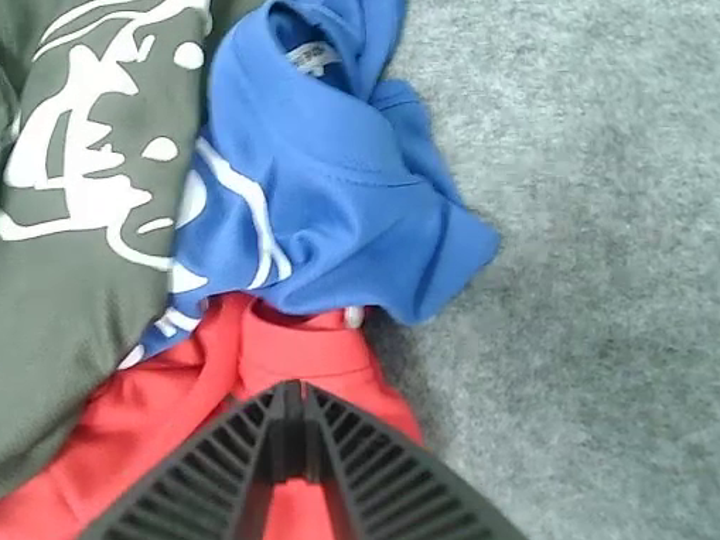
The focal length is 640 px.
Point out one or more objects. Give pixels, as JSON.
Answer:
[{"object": "red shirt", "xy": [166, 437]}]

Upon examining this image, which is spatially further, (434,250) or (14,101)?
(14,101)

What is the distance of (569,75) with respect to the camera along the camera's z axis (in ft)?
0.85

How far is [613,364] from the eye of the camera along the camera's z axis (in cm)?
23.0

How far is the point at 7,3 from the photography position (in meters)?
0.26

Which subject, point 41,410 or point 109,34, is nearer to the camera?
point 41,410

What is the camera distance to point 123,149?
0.22 meters

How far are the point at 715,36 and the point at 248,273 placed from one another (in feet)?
0.66

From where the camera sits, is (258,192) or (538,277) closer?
(258,192)

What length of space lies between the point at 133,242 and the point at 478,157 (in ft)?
0.45

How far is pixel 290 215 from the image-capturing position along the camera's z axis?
21.2 cm

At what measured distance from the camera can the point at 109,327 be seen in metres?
0.20

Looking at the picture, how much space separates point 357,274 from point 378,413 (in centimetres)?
4.5

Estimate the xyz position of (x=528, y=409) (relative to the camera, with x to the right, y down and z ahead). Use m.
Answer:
(0.060, 0.050, 0.231)

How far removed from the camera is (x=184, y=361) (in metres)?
0.22

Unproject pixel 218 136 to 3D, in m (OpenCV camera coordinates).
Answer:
(-0.052, -0.049, 0.234)

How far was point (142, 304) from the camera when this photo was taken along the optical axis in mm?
196

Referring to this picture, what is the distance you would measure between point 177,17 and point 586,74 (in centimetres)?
16.0
